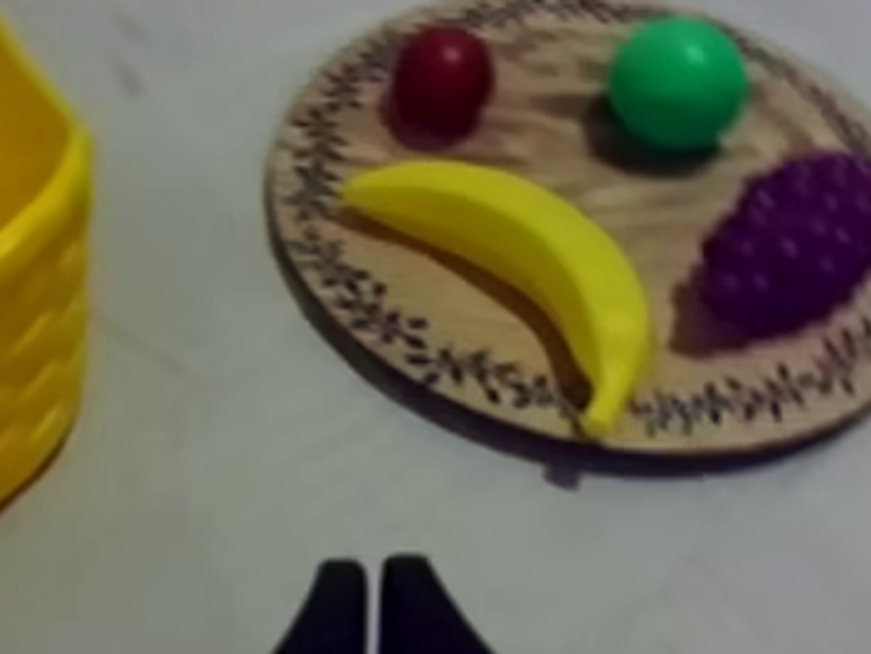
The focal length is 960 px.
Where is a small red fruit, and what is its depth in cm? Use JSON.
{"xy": [442, 70], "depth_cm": 42.1}
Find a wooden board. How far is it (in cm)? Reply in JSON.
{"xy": [736, 398], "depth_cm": 34.2}
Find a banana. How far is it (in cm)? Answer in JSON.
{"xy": [465, 208], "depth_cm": 37.5}
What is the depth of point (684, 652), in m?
0.296
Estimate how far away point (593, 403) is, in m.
0.320
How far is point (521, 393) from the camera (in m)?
0.347
